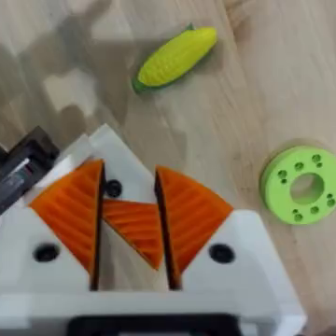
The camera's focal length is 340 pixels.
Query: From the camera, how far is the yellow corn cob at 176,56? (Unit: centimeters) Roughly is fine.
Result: From where the picture was taken, the yellow corn cob at 176,56 is about 32 cm away.
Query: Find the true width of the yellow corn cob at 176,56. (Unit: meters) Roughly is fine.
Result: The physical width of the yellow corn cob at 176,56 comes out to 0.03 m.
